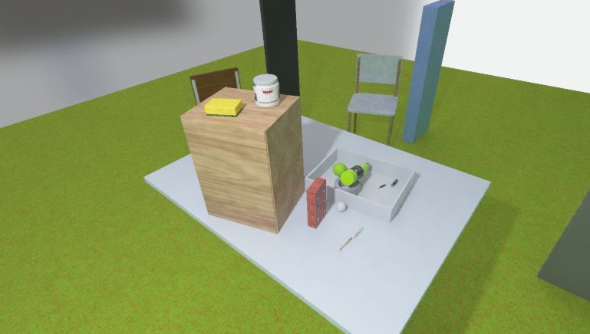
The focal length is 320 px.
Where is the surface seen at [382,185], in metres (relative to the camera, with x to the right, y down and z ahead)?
(0.397, 0.086, 1.447)

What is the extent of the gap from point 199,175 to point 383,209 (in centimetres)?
72.6

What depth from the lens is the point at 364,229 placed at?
1.252 m

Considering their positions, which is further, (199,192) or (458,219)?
(199,192)

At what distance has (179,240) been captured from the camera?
2.365 m

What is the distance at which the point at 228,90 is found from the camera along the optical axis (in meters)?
1.285

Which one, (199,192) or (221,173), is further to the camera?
(199,192)

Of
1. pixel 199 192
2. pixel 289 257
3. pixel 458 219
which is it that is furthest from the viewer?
pixel 199 192

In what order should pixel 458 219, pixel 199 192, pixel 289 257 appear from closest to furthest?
1. pixel 289 257
2. pixel 458 219
3. pixel 199 192

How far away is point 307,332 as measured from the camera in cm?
175.7

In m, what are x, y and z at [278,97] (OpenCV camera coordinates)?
(-0.059, -0.243, 1.133)

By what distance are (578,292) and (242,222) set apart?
198.2 centimetres

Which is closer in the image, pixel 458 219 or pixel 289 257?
pixel 289 257

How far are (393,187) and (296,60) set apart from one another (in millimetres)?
1791

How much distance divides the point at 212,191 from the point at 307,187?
41.5 cm

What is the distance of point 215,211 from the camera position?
133.7cm

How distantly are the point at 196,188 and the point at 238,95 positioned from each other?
20.84 inches

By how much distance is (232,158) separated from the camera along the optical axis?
1122 millimetres

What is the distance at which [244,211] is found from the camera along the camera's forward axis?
126.1cm

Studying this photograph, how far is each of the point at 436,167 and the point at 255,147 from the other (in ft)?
3.179

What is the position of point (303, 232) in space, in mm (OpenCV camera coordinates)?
(33, 257, 1258)

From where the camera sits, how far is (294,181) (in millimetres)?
1316

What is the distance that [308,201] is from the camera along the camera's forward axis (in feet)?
3.945
